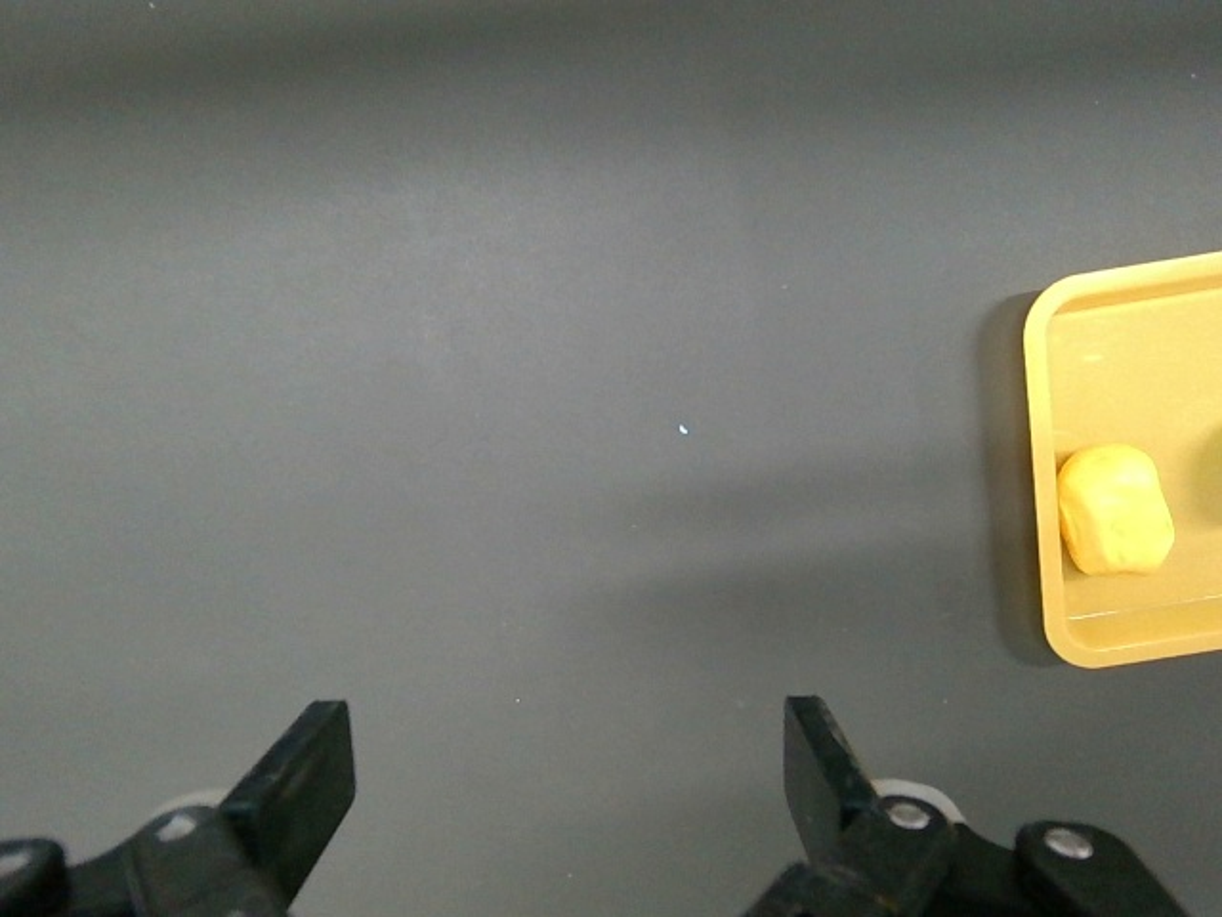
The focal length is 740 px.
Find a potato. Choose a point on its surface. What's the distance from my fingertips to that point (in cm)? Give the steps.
Where the fingertips would meet: pixel (570, 746), depth ≈ 16.4 cm
Potato: pixel (1116, 511), depth ≈ 46.4 cm
Ahead = object depth - fingertip depth = 46.4 - 16.4 = 30.0 cm
Right of the fingertips ≈ 32.6 cm
Down from the fingertips ≈ -3.4 cm
Distance = √(ahead² + right² + down²) = √(30.0² + 32.6² + (-3.4)²) = 44.4 cm
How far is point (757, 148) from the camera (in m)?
0.475
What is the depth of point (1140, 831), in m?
0.554
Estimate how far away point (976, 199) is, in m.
0.481
